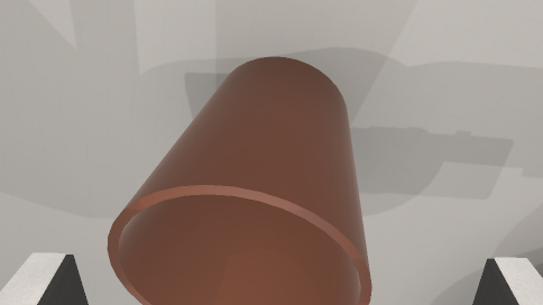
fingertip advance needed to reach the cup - 4.7 centimeters.
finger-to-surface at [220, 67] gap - 9.0 centimeters.
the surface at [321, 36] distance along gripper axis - 7.2 centimeters.
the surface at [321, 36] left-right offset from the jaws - Right: 1.3 centimeters.
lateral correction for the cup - Left.
